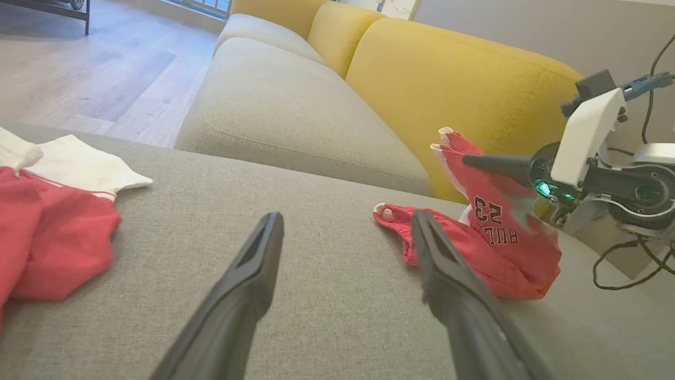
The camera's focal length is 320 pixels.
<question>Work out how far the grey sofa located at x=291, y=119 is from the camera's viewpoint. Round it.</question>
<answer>69 cm</answer>
